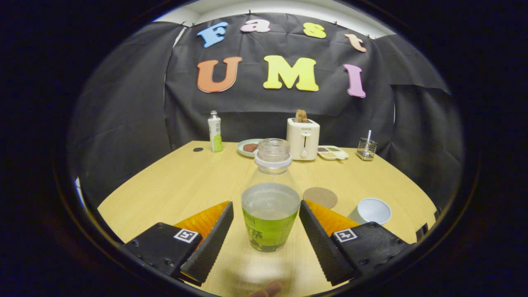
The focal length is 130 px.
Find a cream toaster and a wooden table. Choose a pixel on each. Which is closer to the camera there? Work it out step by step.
Cream toaster: at (303, 138), depth ≈ 47.5 cm
Wooden table: at (185, 185), depth ≈ 30.6 cm
Depths: 30.6 < 47.5
Closer to the camera: wooden table
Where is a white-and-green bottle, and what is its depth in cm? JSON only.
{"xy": [214, 132], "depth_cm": 54.9}
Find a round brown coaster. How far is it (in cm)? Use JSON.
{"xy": [320, 197], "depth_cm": 28.5}
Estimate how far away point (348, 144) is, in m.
0.788
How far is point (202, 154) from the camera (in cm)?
54.7
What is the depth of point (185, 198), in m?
0.256
